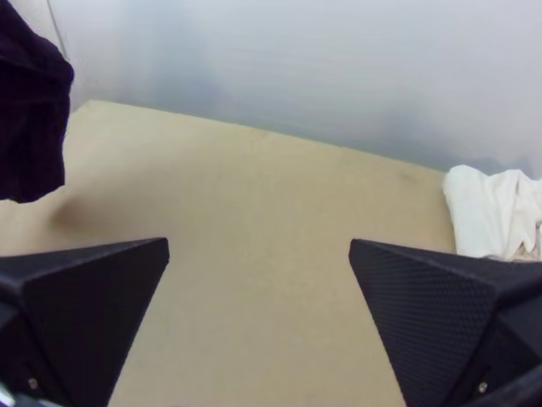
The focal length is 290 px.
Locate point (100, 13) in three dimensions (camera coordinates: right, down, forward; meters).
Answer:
(-0.525, -0.570, 0.644)

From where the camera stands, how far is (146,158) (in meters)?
0.54

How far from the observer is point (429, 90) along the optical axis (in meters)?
0.48

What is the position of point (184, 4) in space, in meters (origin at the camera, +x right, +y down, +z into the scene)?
(-0.202, -0.459, 0.546)

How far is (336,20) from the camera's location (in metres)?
0.46

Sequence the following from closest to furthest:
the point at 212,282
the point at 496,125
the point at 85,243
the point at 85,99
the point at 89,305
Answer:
the point at 89,305 → the point at 212,282 → the point at 85,243 → the point at 496,125 → the point at 85,99

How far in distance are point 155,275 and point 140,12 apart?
2.602ft

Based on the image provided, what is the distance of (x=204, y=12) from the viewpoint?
548mm

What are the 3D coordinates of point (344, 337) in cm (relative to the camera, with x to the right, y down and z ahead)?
(8.6, 15.7, 30.9)

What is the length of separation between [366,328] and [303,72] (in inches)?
19.76

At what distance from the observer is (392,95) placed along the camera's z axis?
1.724 ft

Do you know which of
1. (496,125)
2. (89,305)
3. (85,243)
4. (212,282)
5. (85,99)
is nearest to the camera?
(89,305)

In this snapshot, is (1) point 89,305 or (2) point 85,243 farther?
(2) point 85,243

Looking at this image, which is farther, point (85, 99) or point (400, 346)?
point (85, 99)

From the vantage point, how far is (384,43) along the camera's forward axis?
455 millimetres

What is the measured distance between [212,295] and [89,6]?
0.93m

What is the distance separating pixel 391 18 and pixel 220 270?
1.647 feet

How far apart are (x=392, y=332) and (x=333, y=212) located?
35.7 cm

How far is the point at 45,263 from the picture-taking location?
0.167 feet

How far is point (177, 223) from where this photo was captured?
43.4 centimetres

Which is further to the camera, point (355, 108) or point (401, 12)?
point (355, 108)

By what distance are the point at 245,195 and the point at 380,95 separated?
34.4cm

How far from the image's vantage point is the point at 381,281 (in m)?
0.09
